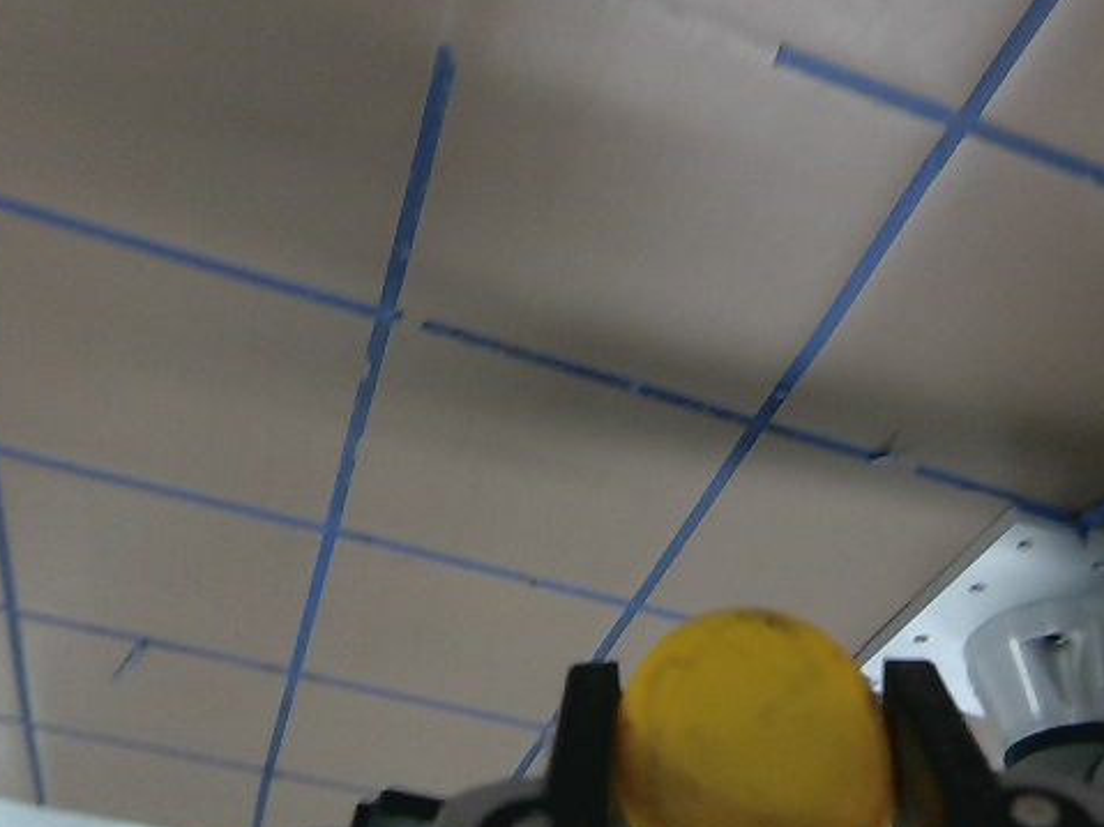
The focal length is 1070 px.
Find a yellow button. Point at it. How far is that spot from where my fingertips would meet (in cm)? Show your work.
Where the fingertips would meet: at (749, 726), depth ≈ 16.0 cm
Yellow button: at (750, 738), depth ≈ 13.1 cm
Forward = object depth - fingertip depth = 13.1 - 16.0 = -2.9 cm
Right of the fingertips ≈ -0.2 cm
Down from the fingertips ≈ -0.9 cm
Distance = sqrt(forward^2 + right^2 + down^2) = sqrt((-2.9)^2 + (-0.2)^2 + (-0.9)^2) = 3.0 cm
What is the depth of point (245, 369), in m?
0.666
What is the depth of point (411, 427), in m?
0.699
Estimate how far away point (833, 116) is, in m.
0.514
